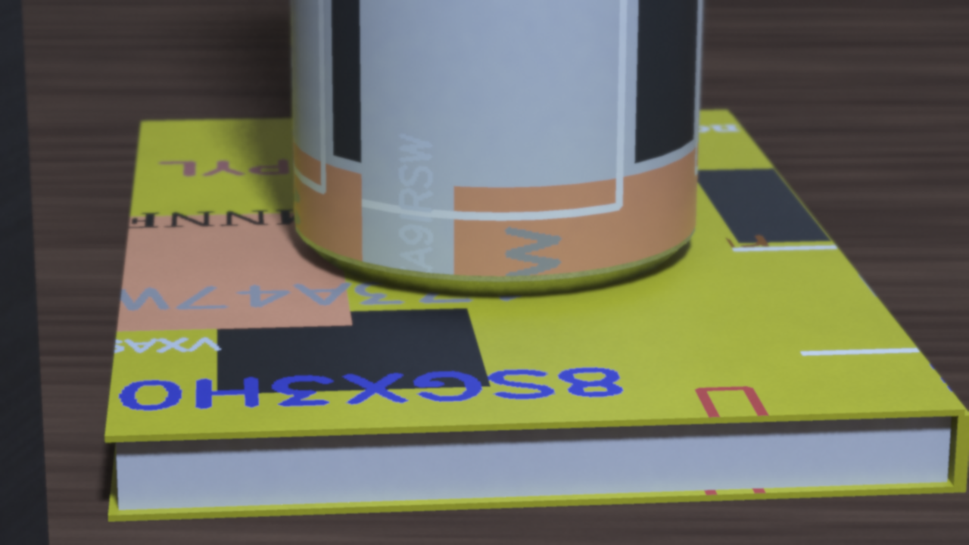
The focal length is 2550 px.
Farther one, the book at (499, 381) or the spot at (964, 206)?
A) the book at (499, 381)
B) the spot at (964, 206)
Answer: B
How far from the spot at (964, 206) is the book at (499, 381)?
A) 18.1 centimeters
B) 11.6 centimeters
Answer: A
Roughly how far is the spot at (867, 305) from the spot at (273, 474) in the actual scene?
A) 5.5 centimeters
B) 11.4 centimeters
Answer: B
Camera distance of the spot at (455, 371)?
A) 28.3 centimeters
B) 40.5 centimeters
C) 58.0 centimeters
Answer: B
